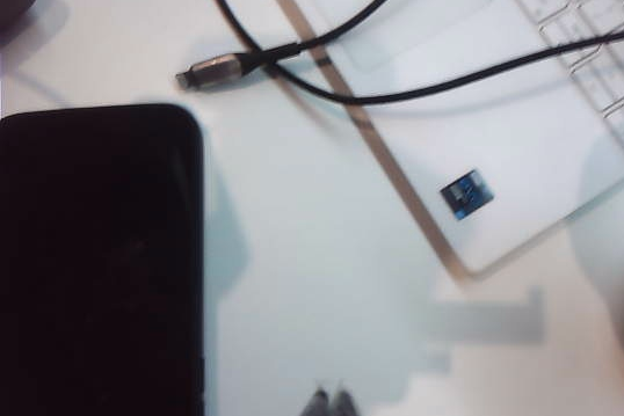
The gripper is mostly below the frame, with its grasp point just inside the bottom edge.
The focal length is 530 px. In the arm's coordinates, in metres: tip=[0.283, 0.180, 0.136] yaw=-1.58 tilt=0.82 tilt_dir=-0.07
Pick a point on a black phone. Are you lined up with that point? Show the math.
Black phone: at (98, 290)
Where the gripper would land if it went straight down: (338, 365)
Error right in the picture ≈ -0.086 m
Error up in the picture ≈ 0.025 m
Picture right, in the arm's axes = (cos(yaw), sin(yaw)) = (cos(-1.58), sin(-1.58)) = (-0.009, -1.000)
Picture up, in the arm's axes = (-sin(yaw), cos(yaw)) = (1.000, -0.009)
Move = error right × picture right + error up × picture up = -0.086 × (-0.009, -1.000) + 0.025 × (1.000, -0.009) = (0.026, 0.086) m
New position = tip + move = (0.283, 0.180) + (0.026, 0.086) = (0.309, 0.266) m
Distance to move = √(0.026² + 0.086²) = 0.090 m
Lined up (within 0.02 m)? 0.090 ≥ 0.02, so no
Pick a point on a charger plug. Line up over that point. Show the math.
Charger plug: at (215, 70)
Where the gripper would land if it went straight down: (338, 365)
Error right in the picture ≈ -0.053 m
Error up in the picture ≈ 0.113 m
Picture right, in the arm's axes = (cos(yaw), sin(yaw)) = (cos(-1.58), sin(-1.58)) = (-0.009, -1.000)
Picture up, in the arm's axes = (-sin(yaw), cos(yaw)) = (1.000, -0.009)
Move = error right × picture right + error up × picture up = -0.053 × (-0.009, -1.000) + 0.113 × (1.000, -0.009) = (0.113, 0.052) m
New position = tip + move = (0.283, 0.180) + (0.113, 0.052) = (0.396, 0.232) m
Distance to move = √(0.113² + 0.052²) = 0.124 m
Lined up already (within 0.02 m)? 0.124 ≥ 0.02, so no
